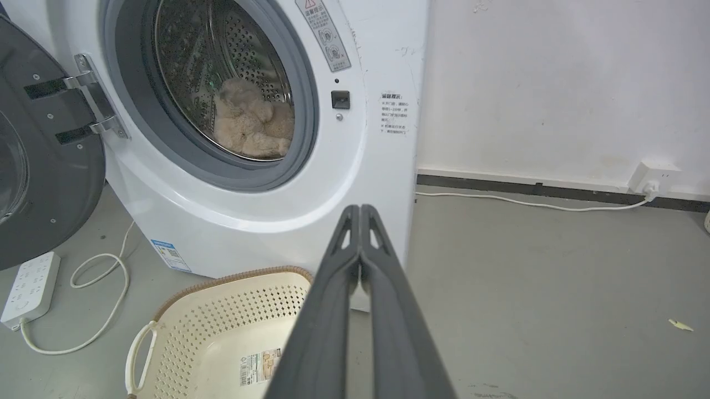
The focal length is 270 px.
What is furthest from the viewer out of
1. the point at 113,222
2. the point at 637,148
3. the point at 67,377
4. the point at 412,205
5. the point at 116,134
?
the point at 113,222

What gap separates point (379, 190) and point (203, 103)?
40.9 centimetres

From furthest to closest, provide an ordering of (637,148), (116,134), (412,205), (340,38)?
1. (637,148)
2. (116,134)
3. (412,205)
4. (340,38)

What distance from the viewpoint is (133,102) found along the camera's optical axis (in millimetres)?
424

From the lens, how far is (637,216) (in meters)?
0.782

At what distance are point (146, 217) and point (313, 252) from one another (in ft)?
1.277

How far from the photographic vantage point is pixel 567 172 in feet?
2.670

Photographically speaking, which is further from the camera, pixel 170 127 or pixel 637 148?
pixel 637 148

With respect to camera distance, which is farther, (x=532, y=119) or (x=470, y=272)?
(x=532, y=119)

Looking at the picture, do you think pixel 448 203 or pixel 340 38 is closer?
pixel 340 38

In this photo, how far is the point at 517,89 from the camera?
72.1 cm

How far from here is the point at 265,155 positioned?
0.582 meters

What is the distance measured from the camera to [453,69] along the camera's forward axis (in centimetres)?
73.2

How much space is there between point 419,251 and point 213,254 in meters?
0.519

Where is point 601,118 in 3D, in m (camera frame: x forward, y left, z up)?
(0.708, -0.677, 0.210)

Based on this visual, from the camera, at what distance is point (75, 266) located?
775mm

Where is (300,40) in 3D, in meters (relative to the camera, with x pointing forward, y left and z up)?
(0.308, 0.058, 0.178)

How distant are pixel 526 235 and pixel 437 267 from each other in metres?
0.294

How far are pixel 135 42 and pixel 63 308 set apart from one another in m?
0.722

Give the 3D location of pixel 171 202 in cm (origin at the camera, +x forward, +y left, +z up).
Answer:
(52.4, 35.1, -1.3)

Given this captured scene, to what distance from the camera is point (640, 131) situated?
2.306 ft

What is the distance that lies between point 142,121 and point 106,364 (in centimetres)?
53.0

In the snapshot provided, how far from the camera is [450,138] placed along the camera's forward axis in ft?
2.806
